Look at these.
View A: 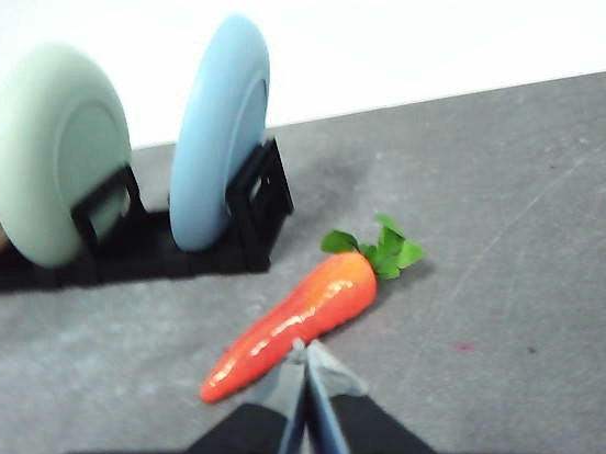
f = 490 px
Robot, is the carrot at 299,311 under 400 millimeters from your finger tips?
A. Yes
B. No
A
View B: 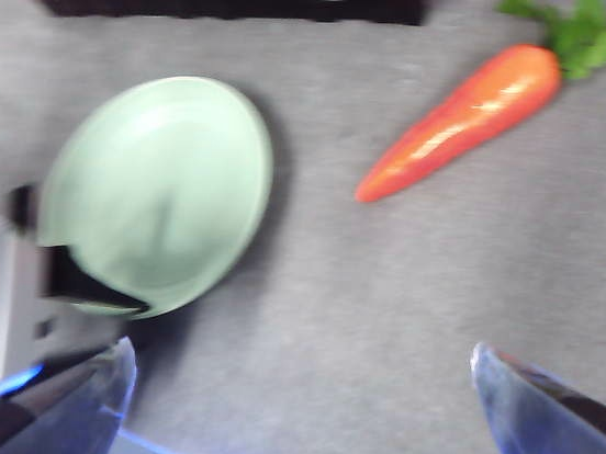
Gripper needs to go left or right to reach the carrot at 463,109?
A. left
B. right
B
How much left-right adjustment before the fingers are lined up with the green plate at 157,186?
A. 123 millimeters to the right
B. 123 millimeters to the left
B
